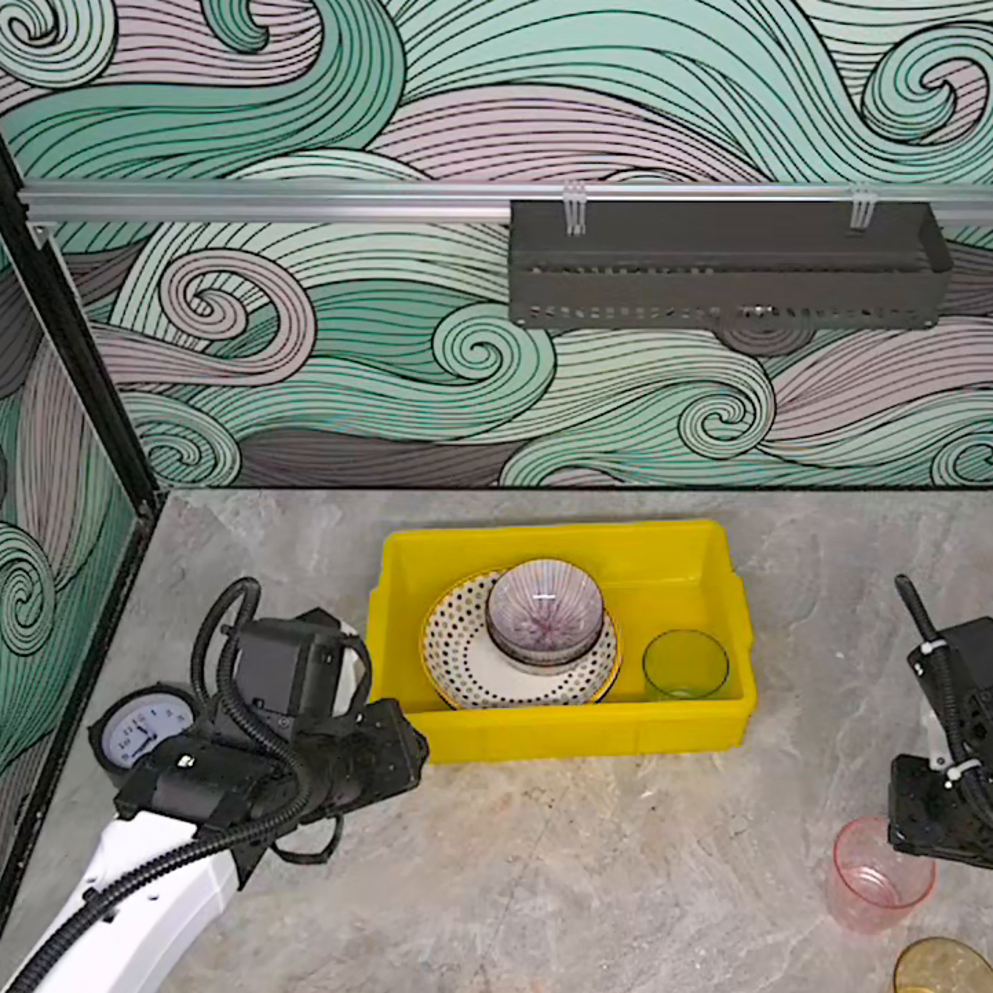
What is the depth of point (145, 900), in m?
0.49
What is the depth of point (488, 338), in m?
1.12
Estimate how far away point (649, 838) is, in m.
0.95
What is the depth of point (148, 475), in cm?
123.6
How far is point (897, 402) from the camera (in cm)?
117.9
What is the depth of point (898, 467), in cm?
125.3
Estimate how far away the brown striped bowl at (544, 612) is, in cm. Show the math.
Endpoints: (485, 612), (603, 612)
Real size: about 11.9 cm
Size in the image = 603 - 485 = 118 px
Focal length: about 1000 px
Distance = focal length * real size / size in the image = 1000 * 11.9 / 118 = 100.8 cm
